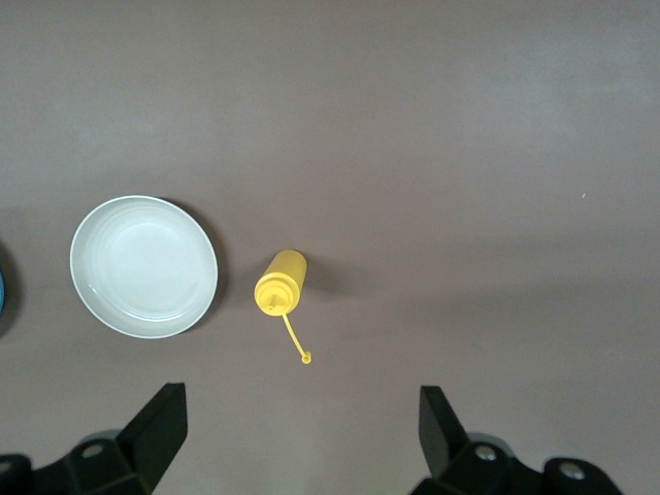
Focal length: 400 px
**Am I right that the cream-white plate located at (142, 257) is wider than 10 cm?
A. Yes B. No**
A. Yes

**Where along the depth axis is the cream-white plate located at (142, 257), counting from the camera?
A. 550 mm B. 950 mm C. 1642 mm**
A. 550 mm

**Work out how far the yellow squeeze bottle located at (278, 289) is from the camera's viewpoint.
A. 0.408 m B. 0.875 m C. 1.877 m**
A. 0.408 m

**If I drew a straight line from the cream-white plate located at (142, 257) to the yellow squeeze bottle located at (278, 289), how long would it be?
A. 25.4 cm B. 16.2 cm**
A. 25.4 cm

